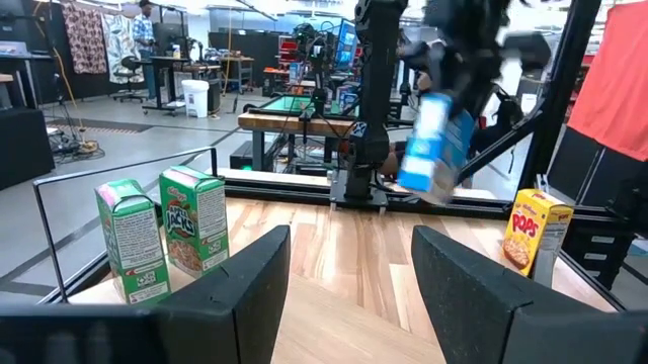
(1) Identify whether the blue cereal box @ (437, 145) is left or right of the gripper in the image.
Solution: right
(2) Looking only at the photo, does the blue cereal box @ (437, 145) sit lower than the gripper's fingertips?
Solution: no
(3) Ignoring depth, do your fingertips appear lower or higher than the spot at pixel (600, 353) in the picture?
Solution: higher
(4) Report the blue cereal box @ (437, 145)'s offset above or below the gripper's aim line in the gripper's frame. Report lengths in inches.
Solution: down: 1.3 in
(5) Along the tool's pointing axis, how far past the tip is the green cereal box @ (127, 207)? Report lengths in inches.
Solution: ~7.0 in
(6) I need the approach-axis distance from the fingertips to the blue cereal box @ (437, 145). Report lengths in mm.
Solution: ~284 mm
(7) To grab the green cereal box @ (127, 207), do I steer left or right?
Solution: left
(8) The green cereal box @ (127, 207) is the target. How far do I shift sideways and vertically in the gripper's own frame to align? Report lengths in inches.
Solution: left: 7.7 in and down: 2.7 in
